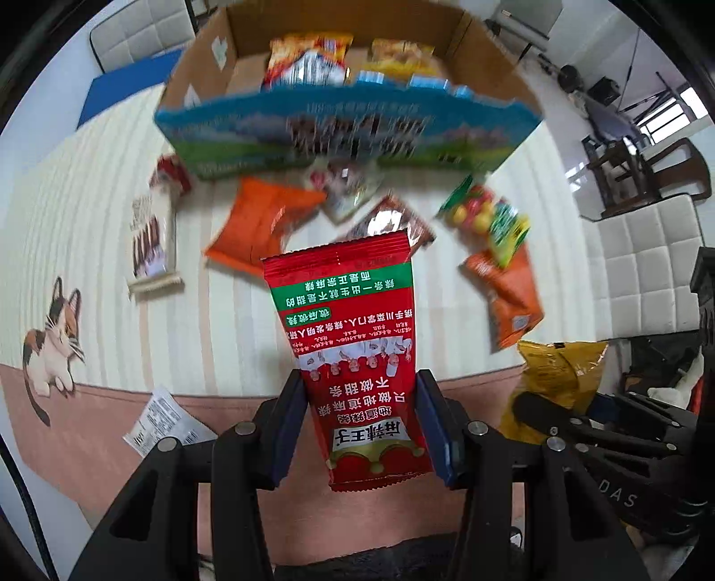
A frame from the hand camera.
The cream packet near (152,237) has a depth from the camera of 23.2cm.
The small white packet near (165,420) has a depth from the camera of 21.3cm.
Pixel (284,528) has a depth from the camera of 22.4cm.
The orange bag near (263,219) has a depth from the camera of 23.0cm.
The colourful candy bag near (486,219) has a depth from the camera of 24.0cm.
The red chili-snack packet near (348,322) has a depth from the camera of 10.5cm.
